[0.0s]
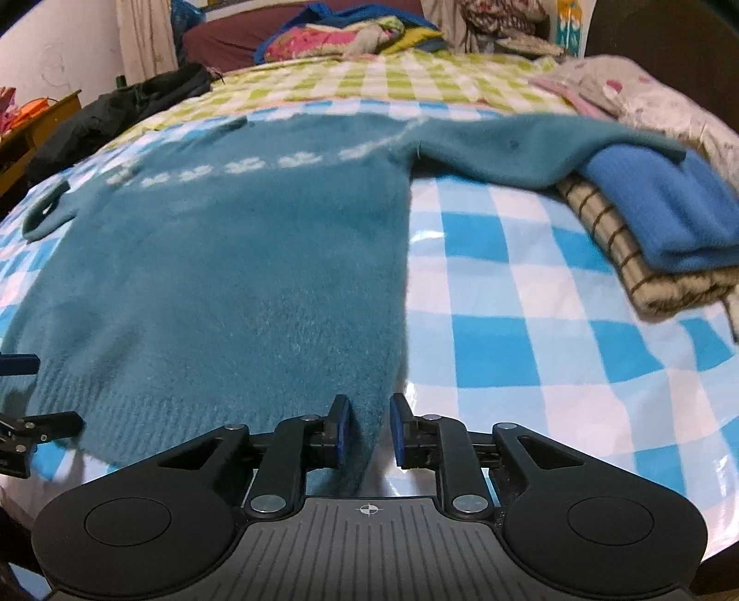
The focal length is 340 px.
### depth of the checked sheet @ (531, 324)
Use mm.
227

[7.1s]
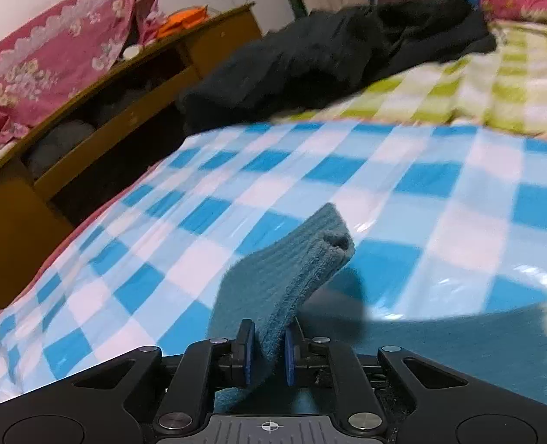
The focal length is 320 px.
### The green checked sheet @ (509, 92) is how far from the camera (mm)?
337

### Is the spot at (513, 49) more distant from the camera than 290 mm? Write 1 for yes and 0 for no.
1

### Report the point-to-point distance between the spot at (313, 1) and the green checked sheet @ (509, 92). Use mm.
1726

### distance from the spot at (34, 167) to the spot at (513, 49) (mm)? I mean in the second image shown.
1216

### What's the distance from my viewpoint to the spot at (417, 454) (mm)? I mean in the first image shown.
95

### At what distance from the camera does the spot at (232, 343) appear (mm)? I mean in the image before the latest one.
209

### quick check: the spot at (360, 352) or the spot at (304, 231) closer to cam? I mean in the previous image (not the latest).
spot at (360, 352)

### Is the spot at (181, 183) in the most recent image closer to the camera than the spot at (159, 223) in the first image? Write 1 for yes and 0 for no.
0

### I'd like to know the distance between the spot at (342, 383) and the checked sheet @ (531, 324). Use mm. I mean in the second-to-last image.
138

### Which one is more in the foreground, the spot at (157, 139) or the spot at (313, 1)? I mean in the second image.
spot at (157, 139)

